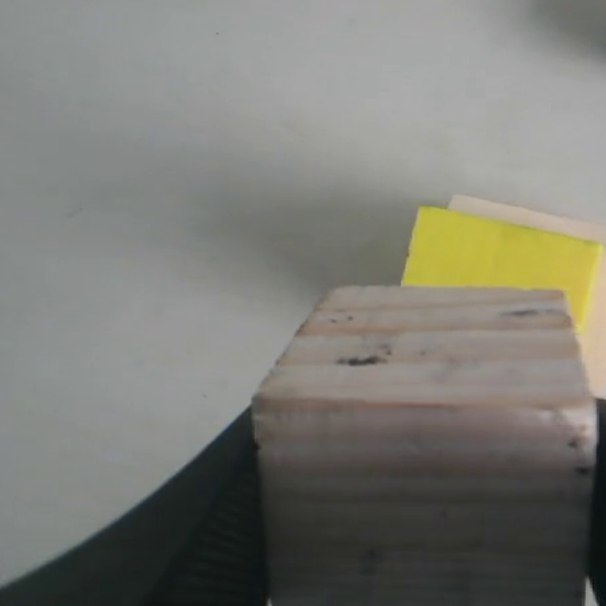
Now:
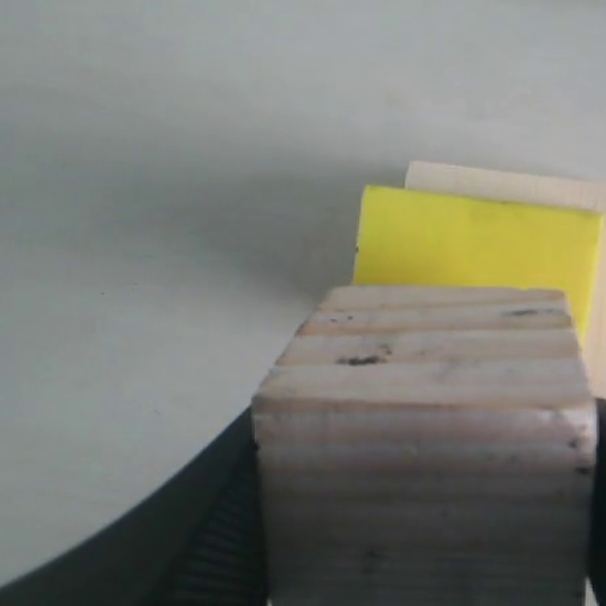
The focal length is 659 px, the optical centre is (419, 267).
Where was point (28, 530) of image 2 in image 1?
[76, 491]
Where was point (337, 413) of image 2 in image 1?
moved
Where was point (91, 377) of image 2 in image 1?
[153, 358]
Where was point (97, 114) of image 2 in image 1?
[188, 134]
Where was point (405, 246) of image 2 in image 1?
[448, 254]
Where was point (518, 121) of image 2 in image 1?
[545, 171]
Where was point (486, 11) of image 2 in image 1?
[526, 79]
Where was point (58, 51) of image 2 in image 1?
[162, 79]
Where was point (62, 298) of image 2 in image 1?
[136, 287]
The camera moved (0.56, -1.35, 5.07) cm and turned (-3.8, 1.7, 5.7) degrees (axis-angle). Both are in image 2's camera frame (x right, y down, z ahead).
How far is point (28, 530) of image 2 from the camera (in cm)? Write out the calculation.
Match in image 1: (76, 491)
Lens distortion: small
With the camera's turn undone = (76, 491) rotated by (3.8, -1.7, -5.7) degrees = (80, 480)
Shift in x = 80 - 28 = 52 px
Pixels from centre = 80 - 419 = -339 px
Depth = (focal length * move right - pixels from centre * move ahead) / shift = (659 * 0.56 - (-339) * 5.07) / 52 = (369.04 - (-1718.73)) / 52 = 2087.77 / 52 = 40.1 cm
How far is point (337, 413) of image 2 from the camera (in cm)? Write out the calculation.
Match in image 1: it moved, so can't triangulate
Depth by eye ≈ 8.9 cm
